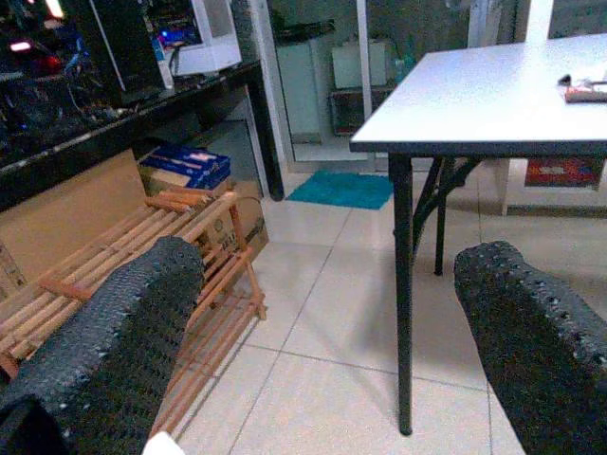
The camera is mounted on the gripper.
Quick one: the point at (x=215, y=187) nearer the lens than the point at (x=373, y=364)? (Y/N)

N

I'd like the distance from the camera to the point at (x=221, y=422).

964 millimetres

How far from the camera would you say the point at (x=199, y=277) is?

100 millimetres

